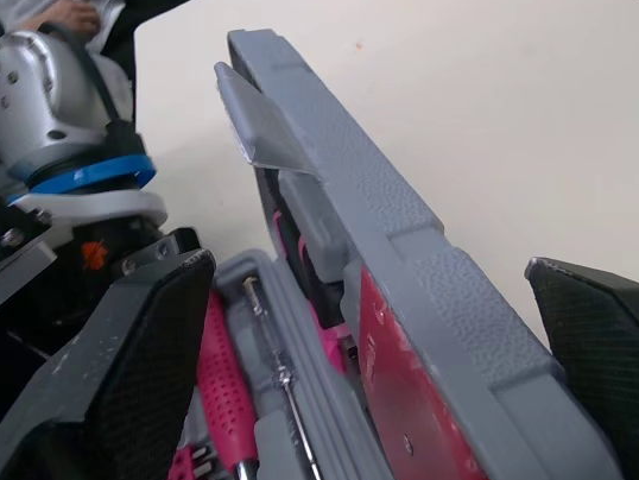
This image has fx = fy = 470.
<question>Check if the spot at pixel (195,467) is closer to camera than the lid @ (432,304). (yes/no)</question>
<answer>No.</answer>
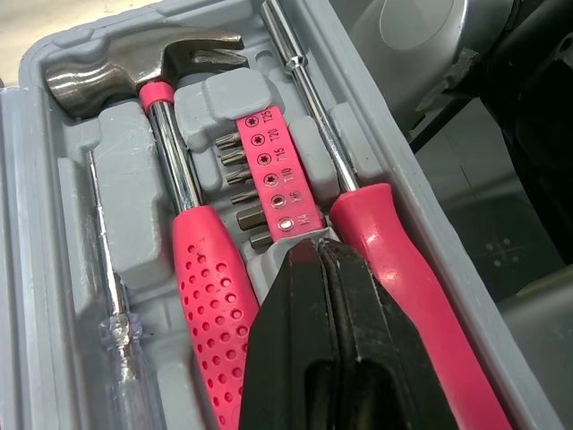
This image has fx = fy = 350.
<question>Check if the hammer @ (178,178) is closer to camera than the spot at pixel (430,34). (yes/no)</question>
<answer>Yes.</answer>
